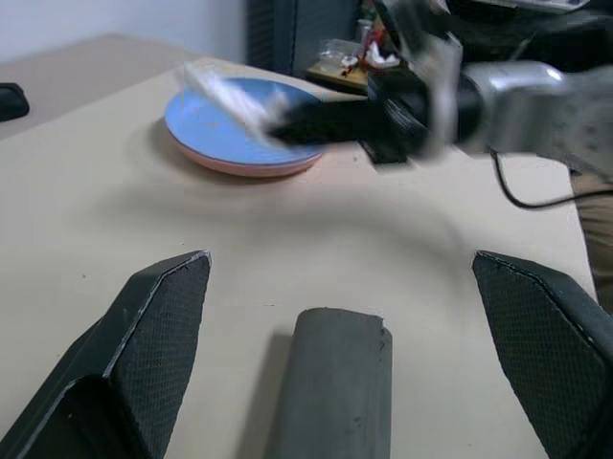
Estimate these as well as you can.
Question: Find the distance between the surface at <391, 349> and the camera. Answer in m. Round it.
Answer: 0.23 m

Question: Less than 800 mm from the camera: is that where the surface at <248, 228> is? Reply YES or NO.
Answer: YES

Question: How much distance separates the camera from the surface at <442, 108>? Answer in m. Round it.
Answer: 0.23 m

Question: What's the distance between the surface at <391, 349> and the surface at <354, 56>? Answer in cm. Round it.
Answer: 117 cm

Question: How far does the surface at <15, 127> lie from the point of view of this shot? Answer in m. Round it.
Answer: 0.42 m

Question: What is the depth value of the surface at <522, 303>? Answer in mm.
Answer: 79 mm

